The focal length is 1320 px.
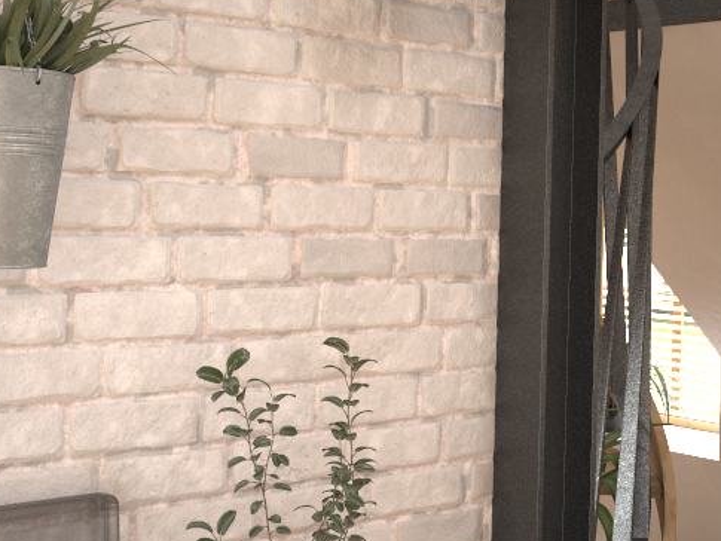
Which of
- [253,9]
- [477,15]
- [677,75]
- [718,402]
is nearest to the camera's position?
[253,9]

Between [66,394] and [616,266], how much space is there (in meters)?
1.36

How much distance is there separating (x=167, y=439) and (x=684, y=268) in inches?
164

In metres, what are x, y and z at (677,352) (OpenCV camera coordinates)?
(1.66, 0.43, 7.03)

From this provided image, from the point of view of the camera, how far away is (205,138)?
1.75 metres

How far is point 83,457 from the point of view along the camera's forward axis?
166 cm

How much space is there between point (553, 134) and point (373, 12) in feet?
1.30

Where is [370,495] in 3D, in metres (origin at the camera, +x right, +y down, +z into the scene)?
(0.01, 0.33, 1.98)

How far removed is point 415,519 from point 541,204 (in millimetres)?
521

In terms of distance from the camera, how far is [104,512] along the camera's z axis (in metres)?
1.67

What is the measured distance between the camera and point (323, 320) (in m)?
1.90

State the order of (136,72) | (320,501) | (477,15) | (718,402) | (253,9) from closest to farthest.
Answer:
(136,72) → (253,9) → (320,501) → (477,15) → (718,402)

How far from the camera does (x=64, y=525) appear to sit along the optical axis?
164cm

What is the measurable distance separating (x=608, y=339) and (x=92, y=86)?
1.37 metres

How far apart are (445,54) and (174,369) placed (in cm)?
66

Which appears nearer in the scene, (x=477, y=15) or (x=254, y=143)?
(x=254, y=143)

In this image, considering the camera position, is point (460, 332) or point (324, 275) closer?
point (324, 275)

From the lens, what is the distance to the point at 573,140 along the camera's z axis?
7.12 ft

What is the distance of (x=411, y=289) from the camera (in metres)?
2.01

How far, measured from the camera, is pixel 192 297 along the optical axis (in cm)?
175

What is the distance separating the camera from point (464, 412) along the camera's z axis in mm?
2101

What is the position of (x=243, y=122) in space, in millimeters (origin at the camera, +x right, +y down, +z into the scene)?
(-161, -202, 1787)

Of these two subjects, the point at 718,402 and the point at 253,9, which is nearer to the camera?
the point at 253,9
